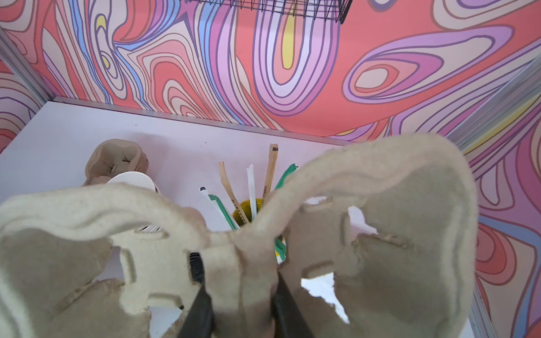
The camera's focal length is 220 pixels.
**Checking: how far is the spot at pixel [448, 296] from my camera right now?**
0.105 m

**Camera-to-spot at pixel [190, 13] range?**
0.448 m

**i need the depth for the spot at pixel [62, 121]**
0.579 m

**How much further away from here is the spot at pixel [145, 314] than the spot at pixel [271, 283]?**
0.040 m

